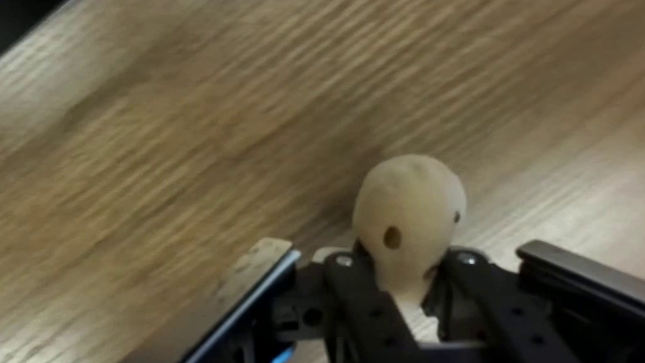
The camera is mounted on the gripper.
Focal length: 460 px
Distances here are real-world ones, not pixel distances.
The estimated distance from the spot at <75, 54> to the spot at <338, 189> is 4.2 inches.
The estimated distance from the spot at <494, 31> to the spot at <322, 70> is 2.7 inches.
The estimated distance from the spot at <451, 10> to the spot at <170, 111> is 4.4 inches.
From the camera's viewpoint, the farther of the spot at <338, 189> and the spot at <75, 54> is the spot at <338, 189>.
From where the picture was taken, the spot at <527, 229> is about 8.4 inches away.
In camera coordinates, the spot at <170, 111> has a depth of 6.7 inches.
From where the picture was taken, the spot at <494, 31> is about 7.2 inches away.
